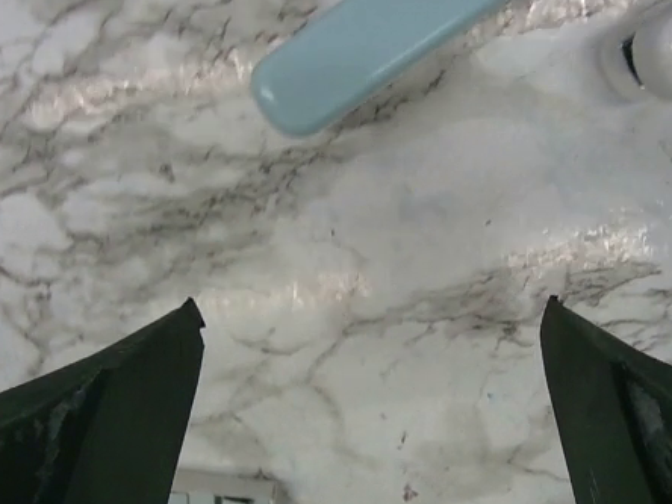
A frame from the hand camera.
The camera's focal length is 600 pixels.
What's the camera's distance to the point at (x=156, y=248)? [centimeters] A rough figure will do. Seen from the camera, the point at (x=156, y=248) lies at a depth of 26 centimeters.
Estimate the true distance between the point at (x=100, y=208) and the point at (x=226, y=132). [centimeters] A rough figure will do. The distance separating the point at (x=100, y=208) and the point at (x=226, y=132) is roughly 7 centimeters.
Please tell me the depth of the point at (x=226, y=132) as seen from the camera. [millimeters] The distance between the lens and the point at (x=226, y=132) is 244 millimeters.
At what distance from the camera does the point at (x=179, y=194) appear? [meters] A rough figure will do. The point at (x=179, y=194) sits 0.26 meters from the camera.
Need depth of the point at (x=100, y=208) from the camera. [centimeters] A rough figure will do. The depth of the point at (x=100, y=208) is 26 centimeters.
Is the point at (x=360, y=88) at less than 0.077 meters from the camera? no
